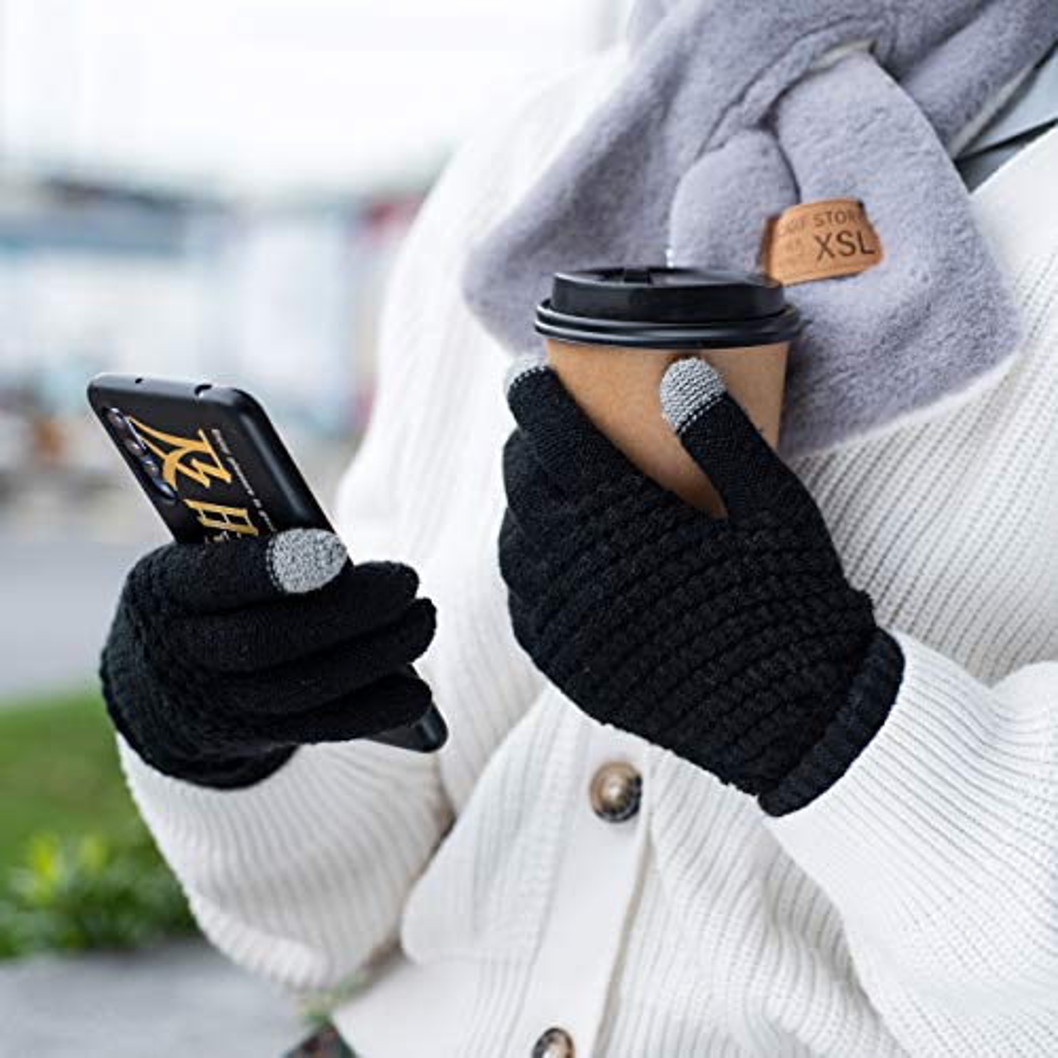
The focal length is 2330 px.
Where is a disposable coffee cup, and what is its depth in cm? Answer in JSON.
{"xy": [661, 333], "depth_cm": 77.2}
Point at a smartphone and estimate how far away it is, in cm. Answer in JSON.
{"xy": [216, 477], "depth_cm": 79.4}
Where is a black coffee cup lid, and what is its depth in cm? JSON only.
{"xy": [667, 309], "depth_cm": 77.2}
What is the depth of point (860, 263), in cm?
84.1
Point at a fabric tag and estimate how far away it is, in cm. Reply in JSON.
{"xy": [819, 242], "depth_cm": 84.5}
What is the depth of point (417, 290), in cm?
104.4
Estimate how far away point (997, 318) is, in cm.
81.2
